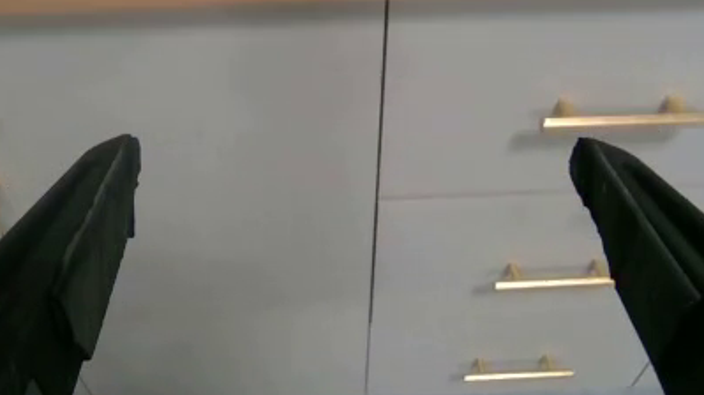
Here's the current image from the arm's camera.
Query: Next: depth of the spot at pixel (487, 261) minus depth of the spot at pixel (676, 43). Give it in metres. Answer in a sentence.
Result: From the viewpoint, the spot at pixel (487, 261) is farther than the spot at pixel (676, 43) by approximately 0.181 m.
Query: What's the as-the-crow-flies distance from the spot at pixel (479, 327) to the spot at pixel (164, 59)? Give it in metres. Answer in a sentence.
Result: Taking depth into account, the spot at pixel (479, 327) and the spot at pixel (164, 59) are 0.483 m apart.
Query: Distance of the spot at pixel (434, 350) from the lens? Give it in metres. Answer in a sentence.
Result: The camera depth at the spot at pixel (434, 350) is 0.739 m.
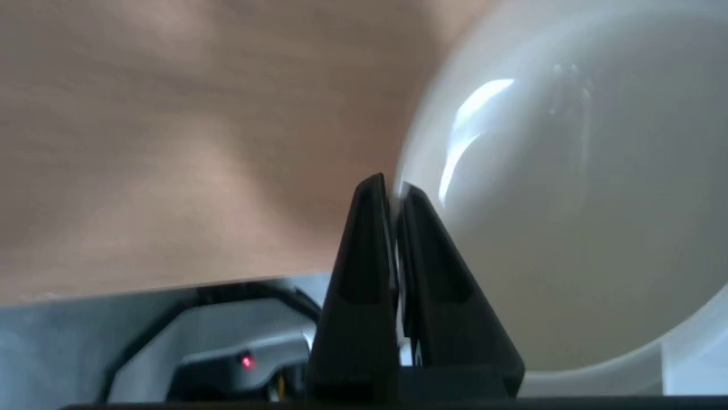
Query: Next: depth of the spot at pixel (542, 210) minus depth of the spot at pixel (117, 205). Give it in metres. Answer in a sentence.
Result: From the viewpoint, the spot at pixel (542, 210) is farther than the spot at pixel (117, 205) by approximately 0.054 m.
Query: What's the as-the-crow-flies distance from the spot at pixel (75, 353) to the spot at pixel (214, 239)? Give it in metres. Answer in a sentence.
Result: Taking depth into account, the spot at pixel (75, 353) and the spot at pixel (214, 239) are 0.873 m apart.
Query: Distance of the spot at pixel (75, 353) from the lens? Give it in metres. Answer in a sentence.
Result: The camera depth at the spot at pixel (75, 353) is 0.756 m.
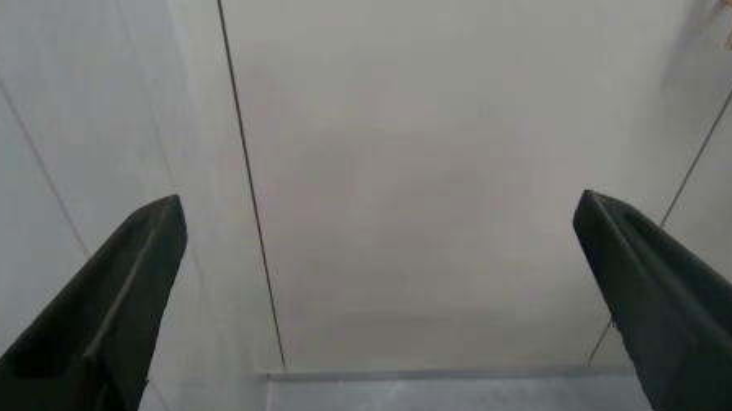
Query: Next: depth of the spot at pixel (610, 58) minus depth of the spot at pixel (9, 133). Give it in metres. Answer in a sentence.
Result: From the viewpoint, the spot at pixel (610, 58) is farther than the spot at pixel (9, 133) by approximately 0.234 m.
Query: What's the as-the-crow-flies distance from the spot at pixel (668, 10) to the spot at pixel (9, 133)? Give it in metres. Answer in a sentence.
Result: Taking depth into account, the spot at pixel (668, 10) and the spot at pixel (9, 133) are 0.416 m apart.
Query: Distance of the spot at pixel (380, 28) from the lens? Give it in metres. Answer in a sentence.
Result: The camera depth at the spot at pixel (380, 28) is 0.394 m.
